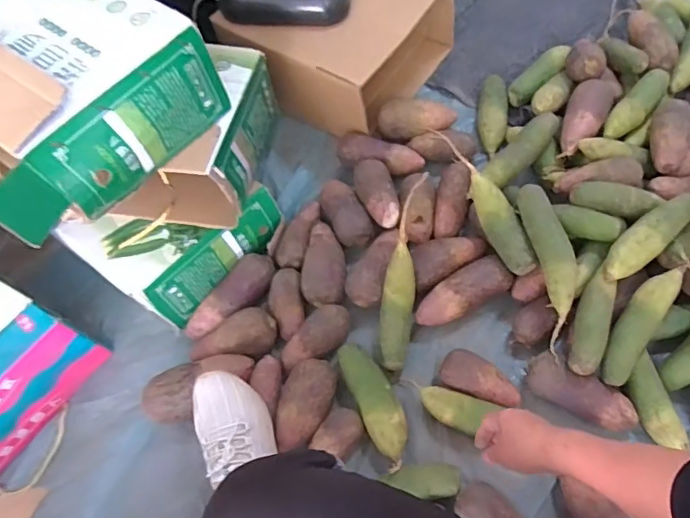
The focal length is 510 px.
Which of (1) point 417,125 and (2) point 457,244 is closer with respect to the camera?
(2) point 457,244

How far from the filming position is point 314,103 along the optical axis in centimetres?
106.0

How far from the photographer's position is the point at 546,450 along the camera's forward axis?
0.451 m

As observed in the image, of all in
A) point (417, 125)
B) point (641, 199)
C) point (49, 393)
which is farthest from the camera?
point (417, 125)

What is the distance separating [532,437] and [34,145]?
621 millimetres

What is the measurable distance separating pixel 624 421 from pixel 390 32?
0.839 meters

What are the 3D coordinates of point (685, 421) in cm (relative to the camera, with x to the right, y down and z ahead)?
(53.3, 25.4, 69.9)

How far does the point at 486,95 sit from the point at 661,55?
0.359 m

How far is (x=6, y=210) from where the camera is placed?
617mm

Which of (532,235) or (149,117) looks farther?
(532,235)

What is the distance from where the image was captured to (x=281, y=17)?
1.051m

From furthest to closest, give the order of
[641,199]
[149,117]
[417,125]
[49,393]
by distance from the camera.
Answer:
1. [417,125]
2. [49,393]
3. [641,199]
4. [149,117]

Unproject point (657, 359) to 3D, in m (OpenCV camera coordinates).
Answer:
(0.522, 0.168, 0.763)

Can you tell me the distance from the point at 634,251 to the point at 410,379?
1.356 feet

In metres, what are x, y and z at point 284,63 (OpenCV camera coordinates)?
(-0.101, -0.361, 1.022)

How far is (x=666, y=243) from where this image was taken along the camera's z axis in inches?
28.79

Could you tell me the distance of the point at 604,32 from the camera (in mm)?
1148

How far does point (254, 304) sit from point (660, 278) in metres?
0.682

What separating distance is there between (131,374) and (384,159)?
59.5 cm

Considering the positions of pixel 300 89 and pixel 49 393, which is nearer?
pixel 49 393

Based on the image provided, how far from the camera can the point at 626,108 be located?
3.026ft

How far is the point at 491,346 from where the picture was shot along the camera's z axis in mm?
843

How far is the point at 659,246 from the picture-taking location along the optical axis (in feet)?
2.391
